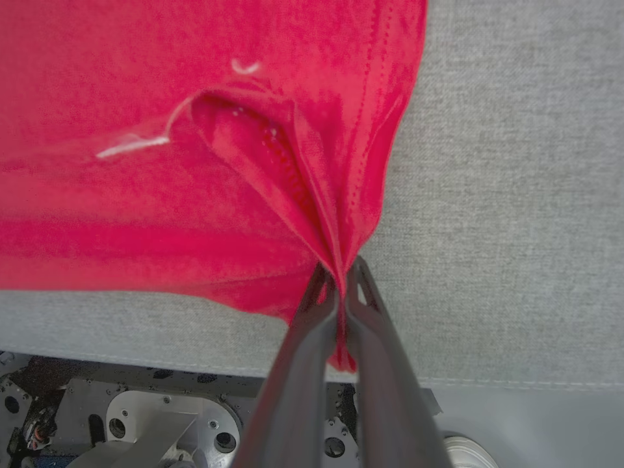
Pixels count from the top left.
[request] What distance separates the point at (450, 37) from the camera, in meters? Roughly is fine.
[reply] 0.10 m.
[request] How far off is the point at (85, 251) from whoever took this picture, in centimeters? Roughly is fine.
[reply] 14 cm.
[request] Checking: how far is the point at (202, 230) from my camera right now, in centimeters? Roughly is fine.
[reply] 12 cm.
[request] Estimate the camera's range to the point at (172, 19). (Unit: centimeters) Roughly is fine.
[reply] 11 cm.
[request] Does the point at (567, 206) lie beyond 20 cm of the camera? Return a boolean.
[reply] False
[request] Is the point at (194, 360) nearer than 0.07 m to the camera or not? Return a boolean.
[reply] False
